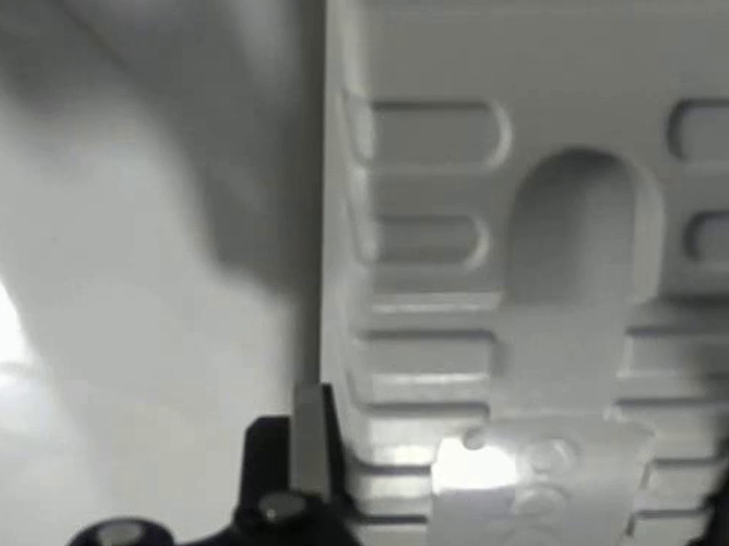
Prompt: point (181, 67) further from lens than point (526, 160)
Response: yes

Prompt: point (39, 494) further from lens than point (677, 152)
Response: yes

Prompt: distance from camera to point (566, 359)? Tell me briefly.
Response: The camera is 5.7 in from point (566, 359).

